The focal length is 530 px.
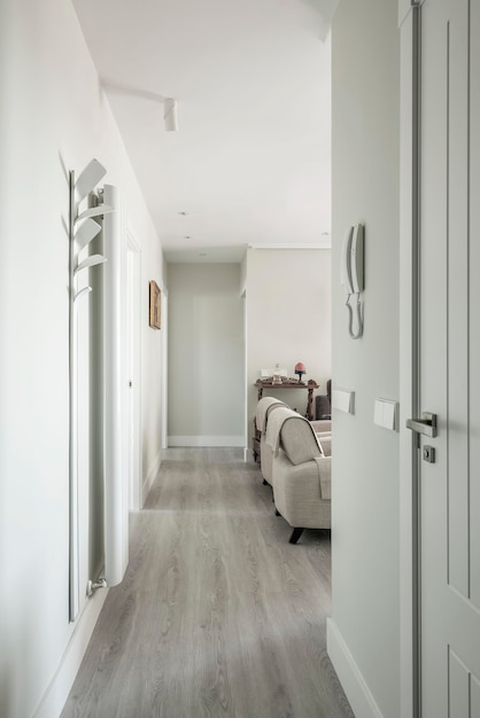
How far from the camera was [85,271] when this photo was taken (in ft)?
7.54

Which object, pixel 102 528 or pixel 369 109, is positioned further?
pixel 102 528

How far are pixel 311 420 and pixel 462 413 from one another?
4.91m

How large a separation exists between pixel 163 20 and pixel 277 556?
9.32 feet

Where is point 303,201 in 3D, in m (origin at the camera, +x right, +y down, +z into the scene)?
(0.55, -1.37, 4.56)

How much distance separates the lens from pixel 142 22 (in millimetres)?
2123

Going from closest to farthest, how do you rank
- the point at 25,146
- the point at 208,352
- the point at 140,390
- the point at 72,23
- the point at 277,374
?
the point at 25,146 → the point at 72,23 → the point at 140,390 → the point at 277,374 → the point at 208,352

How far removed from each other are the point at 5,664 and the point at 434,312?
1.34m

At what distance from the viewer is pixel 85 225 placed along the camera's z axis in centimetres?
192

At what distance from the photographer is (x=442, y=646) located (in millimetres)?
1123

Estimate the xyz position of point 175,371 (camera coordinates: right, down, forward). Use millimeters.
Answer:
(-901, 167, 7312)

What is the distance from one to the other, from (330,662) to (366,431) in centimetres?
104

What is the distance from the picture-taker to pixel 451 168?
3.51ft

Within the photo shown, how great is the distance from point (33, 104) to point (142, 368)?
3049 millimetres

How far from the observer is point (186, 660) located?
6.87 feet

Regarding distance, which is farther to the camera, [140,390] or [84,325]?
[140,390]

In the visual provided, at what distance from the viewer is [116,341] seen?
227 cm

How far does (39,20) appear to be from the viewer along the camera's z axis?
1.59 metres

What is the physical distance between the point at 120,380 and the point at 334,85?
4.96 ft

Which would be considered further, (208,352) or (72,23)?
(208,352)

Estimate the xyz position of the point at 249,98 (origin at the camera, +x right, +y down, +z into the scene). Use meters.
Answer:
(0.05, -1.37, 2.76)

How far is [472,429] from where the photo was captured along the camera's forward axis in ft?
3.23

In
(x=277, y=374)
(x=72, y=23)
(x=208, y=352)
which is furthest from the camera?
(x=208, y=352)
